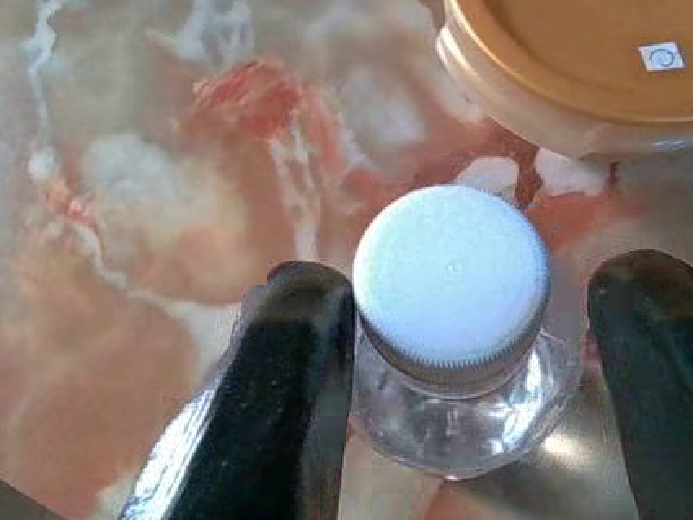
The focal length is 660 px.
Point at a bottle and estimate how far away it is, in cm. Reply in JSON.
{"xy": [465, 349], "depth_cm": 9.2}
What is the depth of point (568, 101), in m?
0.182
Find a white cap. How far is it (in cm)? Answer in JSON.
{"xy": [450, 276], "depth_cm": 9.6}
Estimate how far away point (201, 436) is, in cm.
6.1
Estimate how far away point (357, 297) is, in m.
0.096
